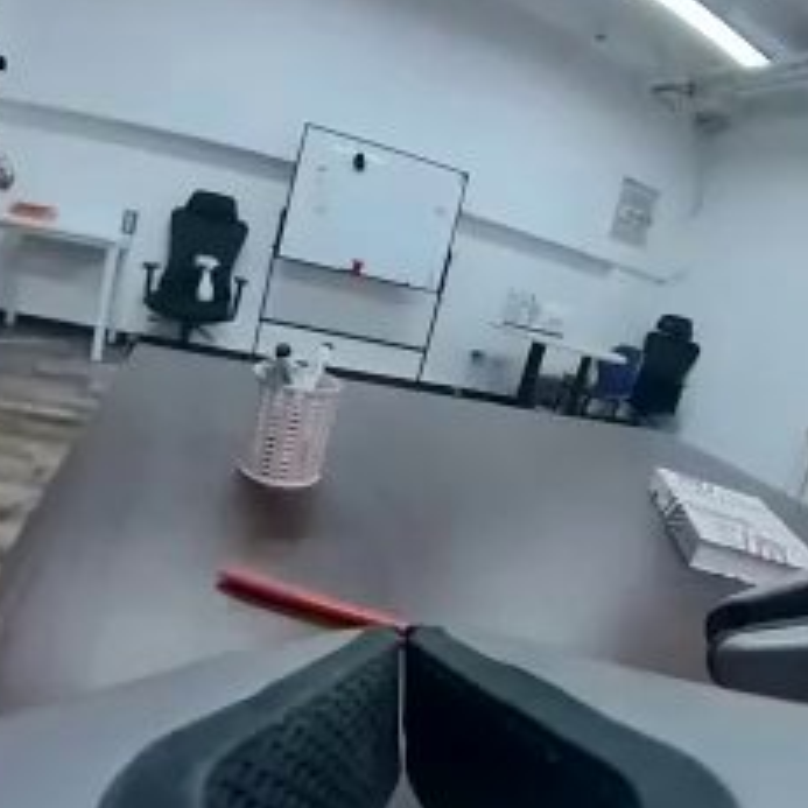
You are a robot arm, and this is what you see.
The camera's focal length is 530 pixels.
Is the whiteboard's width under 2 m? Yes.
